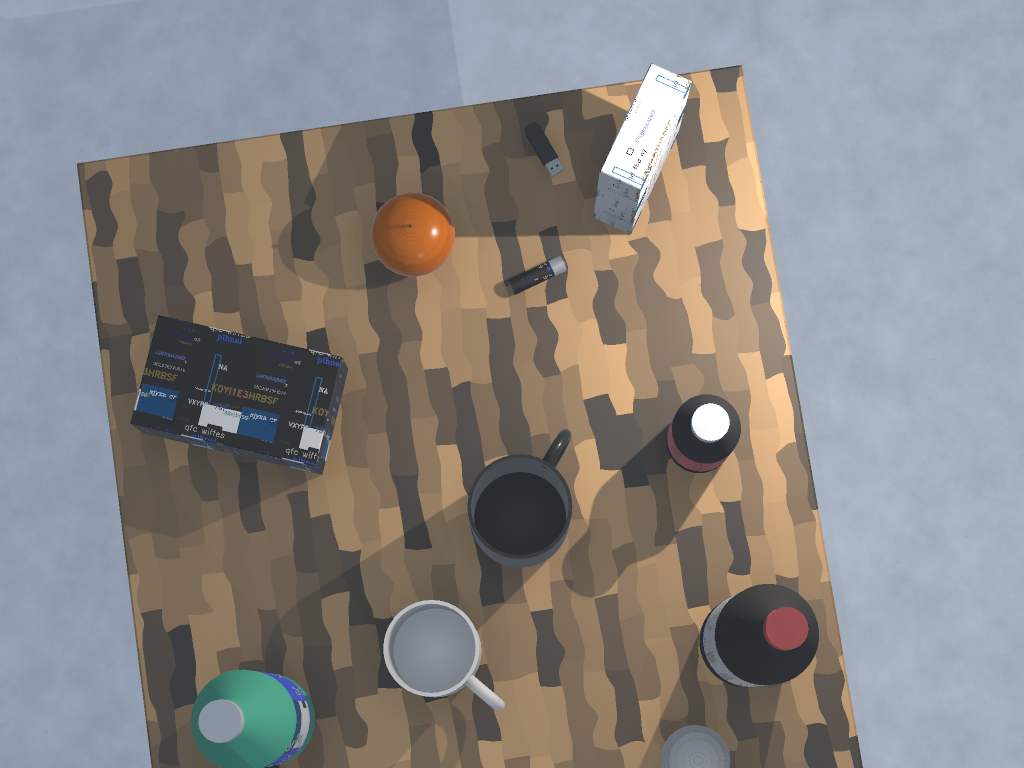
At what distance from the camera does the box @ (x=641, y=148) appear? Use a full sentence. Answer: The camera is separated from the box @ (x=641, y=148) by 1.72m.
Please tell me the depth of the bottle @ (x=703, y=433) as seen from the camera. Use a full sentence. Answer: The bottle @ (x=703, y=433) appears at a camera distance of 1.73m.
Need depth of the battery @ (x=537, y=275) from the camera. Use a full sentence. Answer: The camera sees the battery @ (x=537, y=275) at a depth of 1.86m.
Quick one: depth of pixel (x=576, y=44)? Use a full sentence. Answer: From where the picture was taken, pixel (x=576, y=44) is about 2.87m away.
